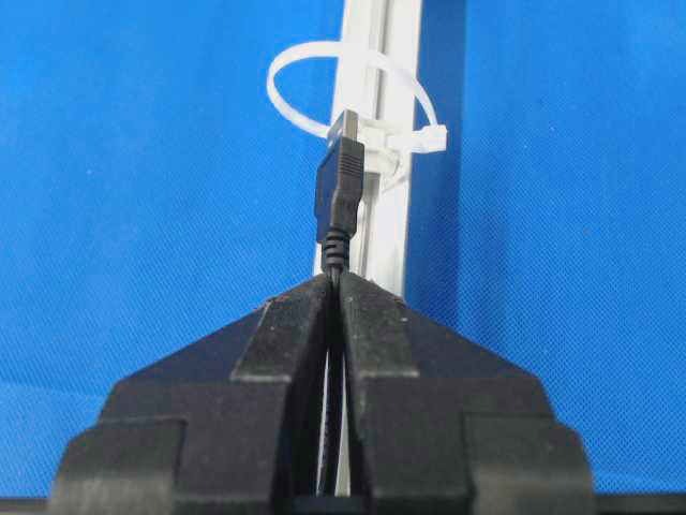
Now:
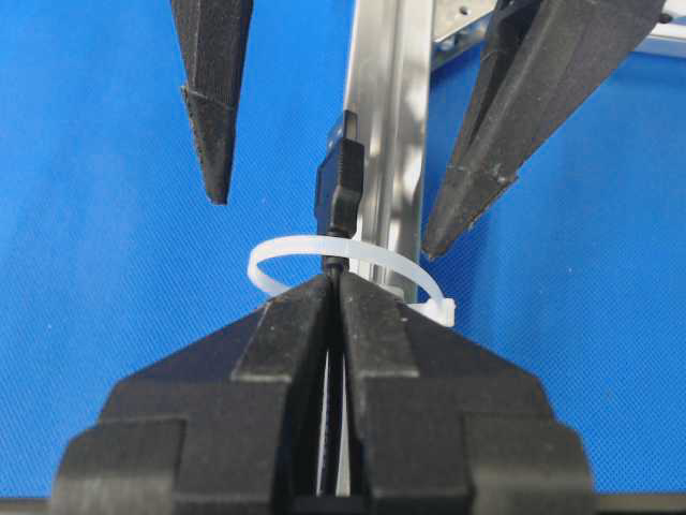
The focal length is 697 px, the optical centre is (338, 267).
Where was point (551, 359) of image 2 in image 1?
[534, 202]
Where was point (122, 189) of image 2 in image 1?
[151, 61]
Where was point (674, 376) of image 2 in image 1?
[643, 216]
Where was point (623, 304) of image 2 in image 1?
[598, 157]
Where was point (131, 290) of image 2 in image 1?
[161, 144]
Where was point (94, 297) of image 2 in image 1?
[129, 149]
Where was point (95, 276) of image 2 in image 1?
[130, 132]
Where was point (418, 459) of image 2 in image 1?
on the gripper
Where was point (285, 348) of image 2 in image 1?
on the gripper
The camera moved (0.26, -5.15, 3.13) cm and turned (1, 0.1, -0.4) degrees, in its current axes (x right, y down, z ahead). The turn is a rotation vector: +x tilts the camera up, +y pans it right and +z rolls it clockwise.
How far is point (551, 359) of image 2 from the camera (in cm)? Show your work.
Same point in image 1: (534, 202)
Lens distortion: small
With the camera's turn undone = (534, 202) rotated by (-1, -0.1, 0.4) degrees = (533, 216)
Disparity in y = 216 - 359 = -143 px
Pixels from centre = 216 - 267 = -51 px
Depth = (focal length * move down - pixels from centre * move ahead) / disparity = (697 * (-5.15) - (-51) * 3.13) / (-143) = (-3589.55 - (-159.63)) / (-143) = -3429.92 / (-143) = 24.0 cm
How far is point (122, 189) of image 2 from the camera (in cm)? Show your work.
Same point in image 1: (151, 61)
Lens distortion: small
With the camera's turn undone = (151, 61) rotated by (-1, -0.1, 0.4) degrees = (152, 73)
Disparity in y = 73 - 189 = -116 px
Pixels from centre = 73 - 267 = -194 px
Depth = (focal length * move down - pixels from centre * move ahead) / disparity = (697 * (-5.15) - (-194) * 3.13) / (-116) = (-3589.55 - (-607.22)) / (-116) = -2982.33 / (-116) = 25.7 cm
